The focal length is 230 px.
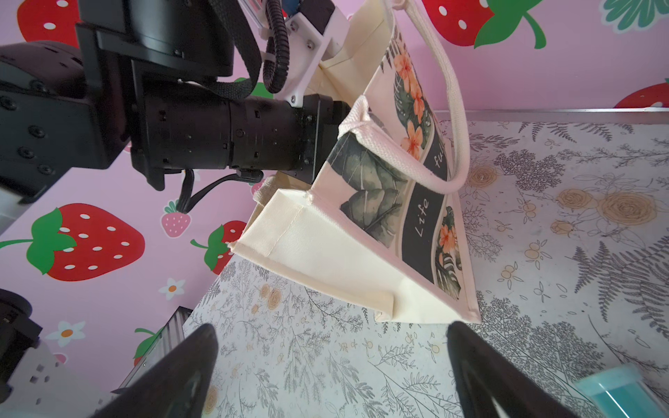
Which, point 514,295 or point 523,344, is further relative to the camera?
point 514,295

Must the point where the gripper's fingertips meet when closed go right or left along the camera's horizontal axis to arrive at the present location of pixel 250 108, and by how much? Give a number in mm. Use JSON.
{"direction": "left", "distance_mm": 52}

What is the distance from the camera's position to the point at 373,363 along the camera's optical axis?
0.319m

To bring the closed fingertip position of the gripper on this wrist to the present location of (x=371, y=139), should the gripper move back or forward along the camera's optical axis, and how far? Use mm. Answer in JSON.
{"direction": "forward", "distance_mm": 58}

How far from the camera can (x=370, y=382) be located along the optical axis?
1.014 ft

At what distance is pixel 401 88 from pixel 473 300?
24.9cm

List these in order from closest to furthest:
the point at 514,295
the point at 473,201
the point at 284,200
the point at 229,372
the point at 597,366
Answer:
the point at 284,200 < the point at 597,366 < the point at 514,295 < the point at 473,201 < the point at 229,372

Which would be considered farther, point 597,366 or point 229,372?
point 229,372

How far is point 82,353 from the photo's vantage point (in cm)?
57.4

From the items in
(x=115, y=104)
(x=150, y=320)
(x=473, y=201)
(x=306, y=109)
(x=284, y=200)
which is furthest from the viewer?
(x=150, y=320)

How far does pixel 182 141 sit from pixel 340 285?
193 mm

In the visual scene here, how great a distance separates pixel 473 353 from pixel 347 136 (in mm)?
124

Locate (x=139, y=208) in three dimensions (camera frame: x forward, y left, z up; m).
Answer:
(0.567, 0.463, -0.008)

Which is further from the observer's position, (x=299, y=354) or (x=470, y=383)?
(x=299, y=354)

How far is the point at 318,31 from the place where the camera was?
15.2 cm

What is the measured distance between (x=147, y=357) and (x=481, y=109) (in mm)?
983

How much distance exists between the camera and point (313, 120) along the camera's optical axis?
0.558 feet

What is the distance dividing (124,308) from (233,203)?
364 millimetres

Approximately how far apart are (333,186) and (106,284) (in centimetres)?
71.1

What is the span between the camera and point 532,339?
0.245m

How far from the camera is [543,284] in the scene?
0.263 m

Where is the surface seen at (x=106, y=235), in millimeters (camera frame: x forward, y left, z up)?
(542, 519, -66)

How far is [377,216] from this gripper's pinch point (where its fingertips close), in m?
0.106

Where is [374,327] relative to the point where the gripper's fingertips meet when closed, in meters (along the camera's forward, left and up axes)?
(0.248, -0.064, -0.118)

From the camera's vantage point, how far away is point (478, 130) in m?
0.415

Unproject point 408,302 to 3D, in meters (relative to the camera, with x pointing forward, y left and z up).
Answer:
(0.313, -0.105, -0.122)

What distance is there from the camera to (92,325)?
57.2 centimetres
